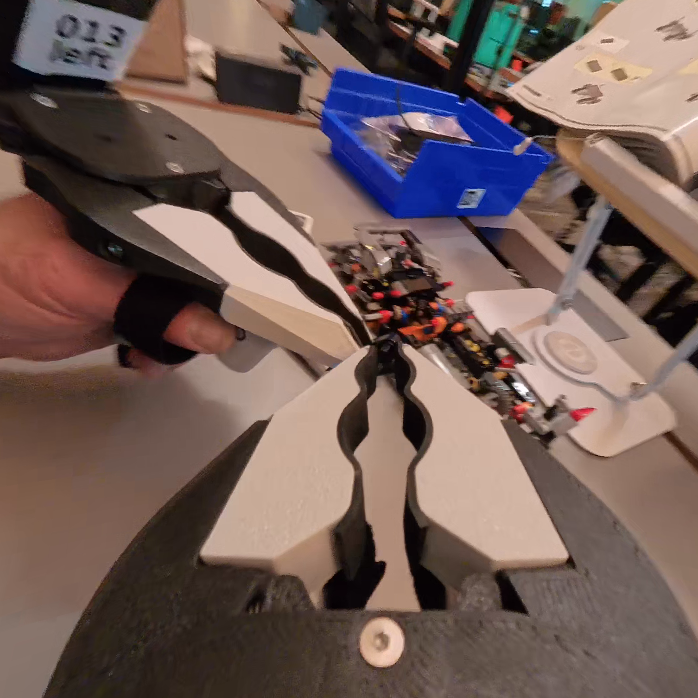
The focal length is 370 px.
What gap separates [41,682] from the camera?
15.3 cm

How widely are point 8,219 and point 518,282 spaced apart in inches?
19.61

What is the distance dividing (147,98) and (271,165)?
0.194 meters

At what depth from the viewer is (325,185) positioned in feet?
1.765

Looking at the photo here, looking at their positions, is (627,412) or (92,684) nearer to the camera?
(92,684)

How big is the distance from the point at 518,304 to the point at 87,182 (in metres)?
0.425

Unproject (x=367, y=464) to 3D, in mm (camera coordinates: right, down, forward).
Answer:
(14, 81, 253)

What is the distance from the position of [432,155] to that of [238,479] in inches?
18.87

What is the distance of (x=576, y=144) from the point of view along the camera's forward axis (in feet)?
1.157

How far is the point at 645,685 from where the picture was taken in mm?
41

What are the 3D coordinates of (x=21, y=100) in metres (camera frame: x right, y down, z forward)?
(-0.110, -0.083, 0.149)

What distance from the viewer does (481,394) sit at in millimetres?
303

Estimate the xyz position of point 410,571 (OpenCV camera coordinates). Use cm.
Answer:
(3.8, 13.3, 20.8)

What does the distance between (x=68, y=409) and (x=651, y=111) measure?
1.529ft

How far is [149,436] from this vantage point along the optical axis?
0.776ft

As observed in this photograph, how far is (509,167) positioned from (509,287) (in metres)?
0.198

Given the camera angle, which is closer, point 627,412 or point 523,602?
point 523,602

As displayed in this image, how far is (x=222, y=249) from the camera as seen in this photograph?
0.152 m

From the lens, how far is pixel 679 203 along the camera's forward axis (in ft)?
0.825

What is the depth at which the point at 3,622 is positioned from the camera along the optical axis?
6.47 inches
